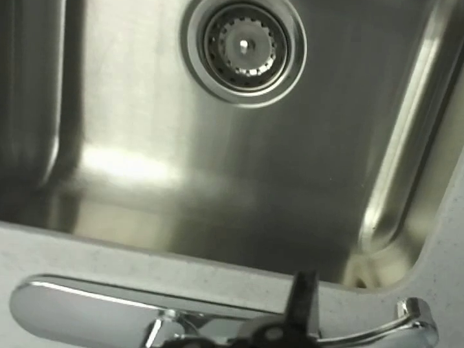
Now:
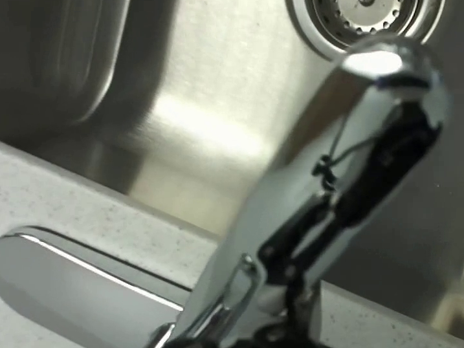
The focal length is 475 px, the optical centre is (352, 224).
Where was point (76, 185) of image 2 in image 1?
[67, 241]
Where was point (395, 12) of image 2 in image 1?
[272, 55]
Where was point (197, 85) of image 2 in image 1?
[128, 136]
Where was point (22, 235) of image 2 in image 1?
[33, 282]
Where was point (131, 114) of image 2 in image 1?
[76, 167]
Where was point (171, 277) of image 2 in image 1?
[149, 289]
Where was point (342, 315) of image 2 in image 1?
[274, 289]
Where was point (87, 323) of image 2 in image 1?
[95, 333]
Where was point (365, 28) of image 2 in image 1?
[252, 70]
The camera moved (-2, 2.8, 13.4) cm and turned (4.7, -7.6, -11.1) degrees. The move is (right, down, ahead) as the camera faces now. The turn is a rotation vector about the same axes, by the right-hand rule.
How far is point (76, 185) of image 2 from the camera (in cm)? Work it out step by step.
Same point in image 1: (67, 241)
Lens distortion: small
Without the rotation = (67, 241) rotated by (-4.7, 7.6, 11.1) degrees = (144, 232)
Parallax in x = 144 - 76 = 68 px
Pixels from centre = 144 - 352 = -208 px
Depth = (focal length * move right - pixels from centre * move ahead) / parallax = (475 * (-2) - (-208) * 13.4) / 68 = (-950 - (-2787.2)) / 68 = 1837.2 / 68 = 27.0 cm
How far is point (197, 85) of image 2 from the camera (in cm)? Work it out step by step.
Same point in image 1: (128, 136)
Lens distortion: small
Without the rotation = (128, 136) rotated by (-4.7, 7.6, 11.1) degrees = (219, 146)
Parallax in y = 146 - 85 = 61 px
Pixels from centre = 146 - 224 = -78 px
Depth = (focal length * move down - pixels from centre * move ahead) / parallax = (475 * 2.8 - (-78) * 13.4) / 61 = (1330 - (-1045.2)) / 61 = 2375.2 / 61 = 38.9 cm
